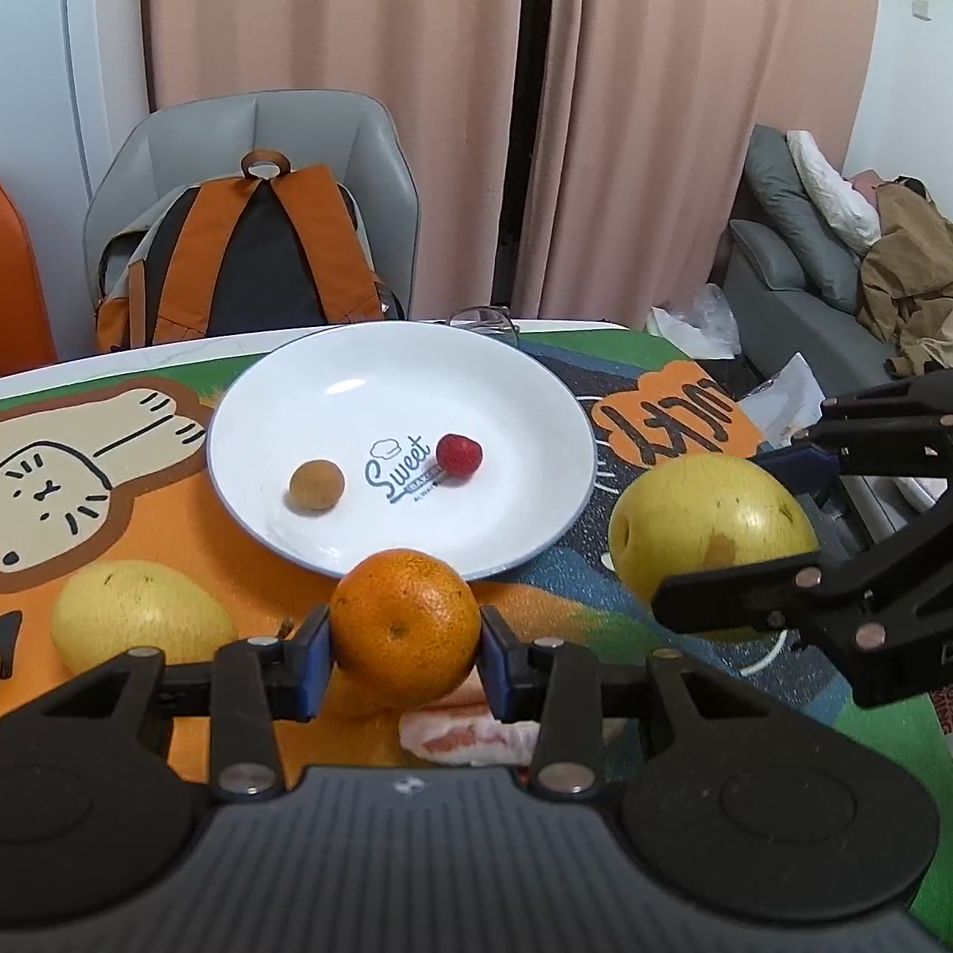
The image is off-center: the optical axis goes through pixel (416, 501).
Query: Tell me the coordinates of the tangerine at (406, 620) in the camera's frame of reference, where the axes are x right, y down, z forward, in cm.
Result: (0.0, 3.3, 13.7)
